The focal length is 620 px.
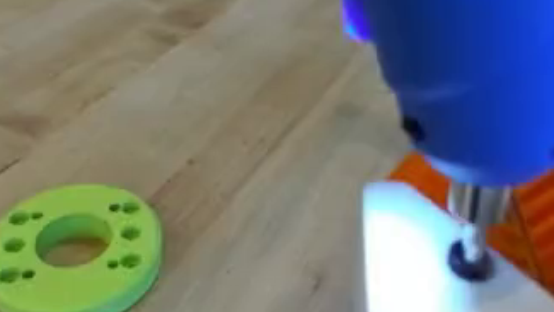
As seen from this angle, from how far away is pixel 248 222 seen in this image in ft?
1.24

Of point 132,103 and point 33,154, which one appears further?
point 132,103

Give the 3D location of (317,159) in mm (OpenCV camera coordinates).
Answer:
(28, 2, 424)

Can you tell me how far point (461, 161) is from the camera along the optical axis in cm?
8.8

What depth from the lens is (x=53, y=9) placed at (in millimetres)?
553

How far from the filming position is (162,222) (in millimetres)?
374

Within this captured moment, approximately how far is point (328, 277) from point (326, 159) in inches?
3.91

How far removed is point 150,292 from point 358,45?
30.1 cm

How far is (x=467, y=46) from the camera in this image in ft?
0.25

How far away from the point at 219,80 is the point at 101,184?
13.5cm

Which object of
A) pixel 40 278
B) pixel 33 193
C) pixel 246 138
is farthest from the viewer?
pixel 246 138

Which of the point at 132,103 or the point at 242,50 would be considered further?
the point at 242,50

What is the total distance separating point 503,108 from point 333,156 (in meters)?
0.35

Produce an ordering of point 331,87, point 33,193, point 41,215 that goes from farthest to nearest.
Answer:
point 331,87 → point 33,193 → point 41,215

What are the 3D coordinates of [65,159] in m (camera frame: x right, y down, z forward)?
(-0.133, 0.002, 0.410)

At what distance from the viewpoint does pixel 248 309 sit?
1.090 feet

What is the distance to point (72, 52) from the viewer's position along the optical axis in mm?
504

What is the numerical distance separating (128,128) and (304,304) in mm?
183

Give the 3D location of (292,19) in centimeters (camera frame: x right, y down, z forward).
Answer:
(1.5, -12.7, 56.9)

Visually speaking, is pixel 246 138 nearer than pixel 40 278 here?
No

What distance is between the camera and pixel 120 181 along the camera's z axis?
15.66 inches

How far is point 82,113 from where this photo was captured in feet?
1.47

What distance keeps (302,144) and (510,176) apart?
1.147ft
